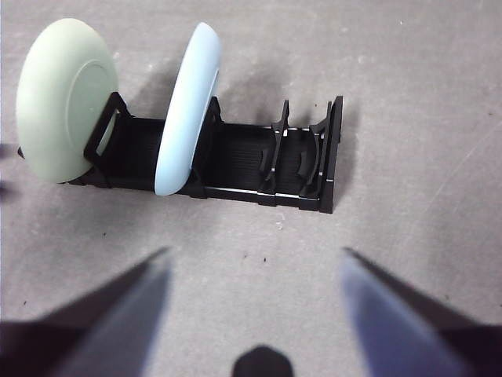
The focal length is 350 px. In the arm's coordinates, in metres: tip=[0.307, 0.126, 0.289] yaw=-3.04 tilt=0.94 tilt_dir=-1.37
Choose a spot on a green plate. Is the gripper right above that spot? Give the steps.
Green plate: at (67, 98)
Where the gripper would land: (290, 356)
Gap right in the picture ≈ -0.223 m
Gap up in the picture ≈ 0.233 m
Picture right, in the arm's axes = (cos(yaw), sin(yaw)) = (cos(-3.04), sin(-3.04)) = (-0.995, -0.101)
Picture up, in the arm's axes = (-sin(yaw), cos(yaw)) = (0.101, -0.995)
Move = gap right × picture right + gap up × picture up = -0.223 × (-0.995, -0.101) + 0.233 × (0.101, -0.995) = (0.245, -0.209) m
Target = tip + move = (0.307, 0.126) + (0.245, -0.209) = (0.552, -0.083) m
Length of the move = √(0.245² + (-0.209)²) = 0.322 m
Lined up (within 0.02 m)? 0.322 ≥ 0.02, so no
